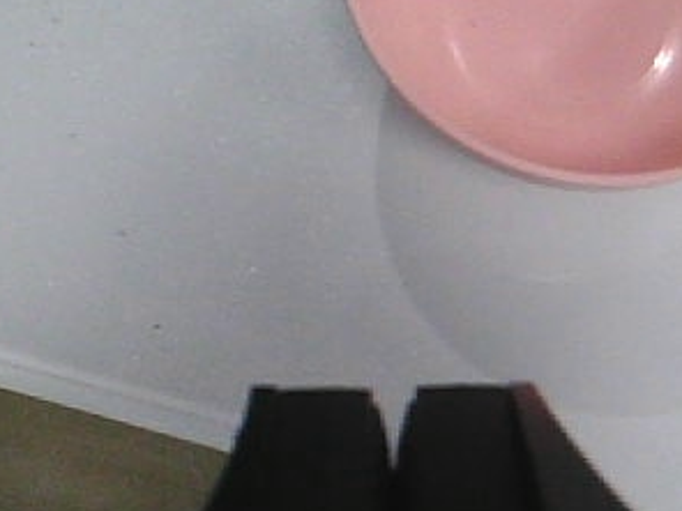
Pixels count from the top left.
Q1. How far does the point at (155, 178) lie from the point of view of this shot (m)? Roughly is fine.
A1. roughly 0.34 m

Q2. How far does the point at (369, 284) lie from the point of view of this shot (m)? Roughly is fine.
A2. roughly 0.33 m

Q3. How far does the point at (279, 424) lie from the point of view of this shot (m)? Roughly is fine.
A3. roughly 0.10 m

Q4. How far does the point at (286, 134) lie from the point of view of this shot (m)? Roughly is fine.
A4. roughly 0.34 m

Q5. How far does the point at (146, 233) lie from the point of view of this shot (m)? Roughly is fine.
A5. roughly 0.33 m

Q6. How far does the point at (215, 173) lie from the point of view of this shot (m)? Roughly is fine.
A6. roughly 0.34 m

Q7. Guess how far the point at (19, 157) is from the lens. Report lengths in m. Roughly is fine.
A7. roughly 0.34 m

